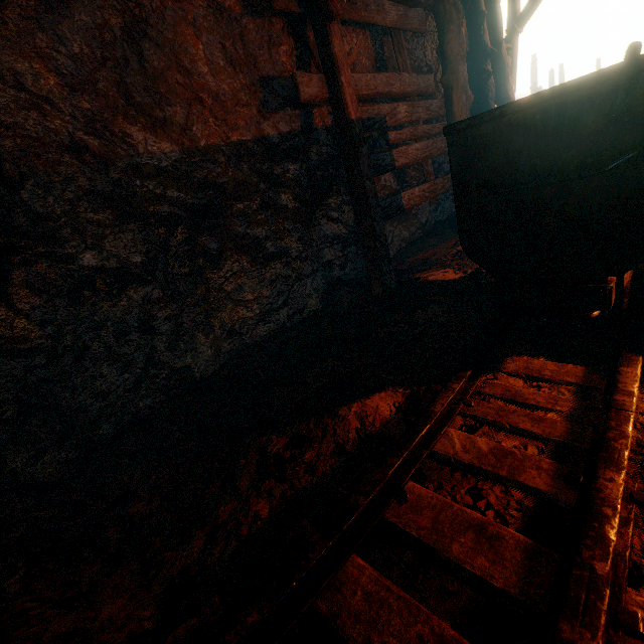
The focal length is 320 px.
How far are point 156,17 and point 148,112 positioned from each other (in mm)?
647

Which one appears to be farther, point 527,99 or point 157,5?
point 157,5

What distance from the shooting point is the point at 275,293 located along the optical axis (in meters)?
3.85

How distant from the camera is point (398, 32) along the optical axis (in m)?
4.00

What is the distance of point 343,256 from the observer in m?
4.65

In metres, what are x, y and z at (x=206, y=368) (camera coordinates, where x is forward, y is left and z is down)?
(3.22, 1.15, 0.47)

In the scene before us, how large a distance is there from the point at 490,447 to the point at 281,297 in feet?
9.36

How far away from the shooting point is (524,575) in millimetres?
1027

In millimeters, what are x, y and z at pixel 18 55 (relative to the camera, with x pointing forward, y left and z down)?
(2014, 1897, -1664)

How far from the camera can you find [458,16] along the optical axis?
4.23m

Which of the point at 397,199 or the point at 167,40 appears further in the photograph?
the point at 397,199

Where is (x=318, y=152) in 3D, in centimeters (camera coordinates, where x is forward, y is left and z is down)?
(385, 4, -203)

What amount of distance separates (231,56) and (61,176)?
1.79m

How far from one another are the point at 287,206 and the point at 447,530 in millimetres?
3370

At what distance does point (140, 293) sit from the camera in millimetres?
2729

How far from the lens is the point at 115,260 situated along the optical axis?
2.60 metres

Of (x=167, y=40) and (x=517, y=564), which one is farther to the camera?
(x=167, y=40)

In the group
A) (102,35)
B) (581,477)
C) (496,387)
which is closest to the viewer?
(581,477)

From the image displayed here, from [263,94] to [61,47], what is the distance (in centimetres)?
158

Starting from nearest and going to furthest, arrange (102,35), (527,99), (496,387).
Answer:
(527,99)
(496,387)
(102,35)

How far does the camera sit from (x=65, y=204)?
232 cm

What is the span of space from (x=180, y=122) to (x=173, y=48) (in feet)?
1.64

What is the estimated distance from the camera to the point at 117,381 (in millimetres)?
2529
